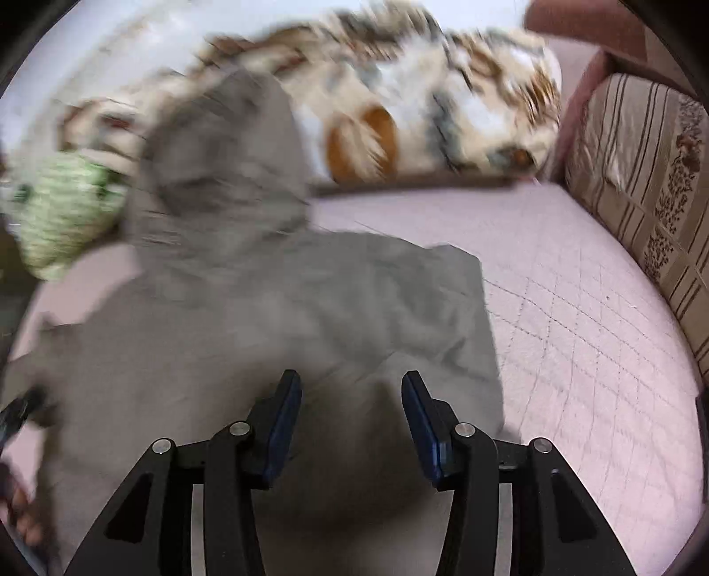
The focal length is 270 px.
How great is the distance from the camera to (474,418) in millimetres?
130

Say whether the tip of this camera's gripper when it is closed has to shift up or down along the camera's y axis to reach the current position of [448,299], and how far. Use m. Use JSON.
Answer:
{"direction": "up", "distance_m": 0.041}

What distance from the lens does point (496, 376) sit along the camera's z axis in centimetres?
15.1

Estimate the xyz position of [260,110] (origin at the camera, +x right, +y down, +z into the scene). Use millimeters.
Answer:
(-100, -217, 235)

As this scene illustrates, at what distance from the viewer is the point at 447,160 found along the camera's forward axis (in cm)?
31.9

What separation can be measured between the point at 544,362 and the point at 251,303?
0.866 ft

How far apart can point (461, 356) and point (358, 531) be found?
0.390 feet

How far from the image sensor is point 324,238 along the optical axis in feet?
0.903

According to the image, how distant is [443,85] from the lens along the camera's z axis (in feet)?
0.918

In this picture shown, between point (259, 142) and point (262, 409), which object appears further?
point (259, 142)

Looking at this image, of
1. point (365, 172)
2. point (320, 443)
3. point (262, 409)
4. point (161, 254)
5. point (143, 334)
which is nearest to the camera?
point (262, 409)

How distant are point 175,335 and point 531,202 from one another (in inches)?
20.31

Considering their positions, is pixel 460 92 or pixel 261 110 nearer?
pixel 261 110

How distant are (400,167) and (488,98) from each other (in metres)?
0.222

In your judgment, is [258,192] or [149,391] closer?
[149,391]

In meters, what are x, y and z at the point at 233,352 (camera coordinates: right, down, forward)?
(-0.094, 0.038, 0.206)

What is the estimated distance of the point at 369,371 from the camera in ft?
0.538

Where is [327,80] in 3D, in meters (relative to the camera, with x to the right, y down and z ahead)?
(-0.033, -0.333, 0.301)

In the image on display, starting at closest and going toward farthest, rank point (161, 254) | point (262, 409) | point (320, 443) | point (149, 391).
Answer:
point (262, 409), point (320, 443), point (149, 391), point (161, 254)

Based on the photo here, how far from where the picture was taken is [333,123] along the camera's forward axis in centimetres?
31.8

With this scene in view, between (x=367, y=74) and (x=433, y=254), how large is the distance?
32.1 centimetres

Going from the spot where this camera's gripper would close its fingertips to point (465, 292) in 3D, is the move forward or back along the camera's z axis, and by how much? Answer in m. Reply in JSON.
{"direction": "forward", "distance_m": 0.044}

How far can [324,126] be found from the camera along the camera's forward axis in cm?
32.2

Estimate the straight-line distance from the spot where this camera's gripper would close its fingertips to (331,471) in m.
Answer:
0.057

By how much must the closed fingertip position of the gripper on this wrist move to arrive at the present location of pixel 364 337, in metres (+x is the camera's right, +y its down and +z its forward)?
(0.008, -0.016, 0.046)

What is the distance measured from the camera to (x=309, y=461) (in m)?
0.137

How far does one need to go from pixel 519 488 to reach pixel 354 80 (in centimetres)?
45.7
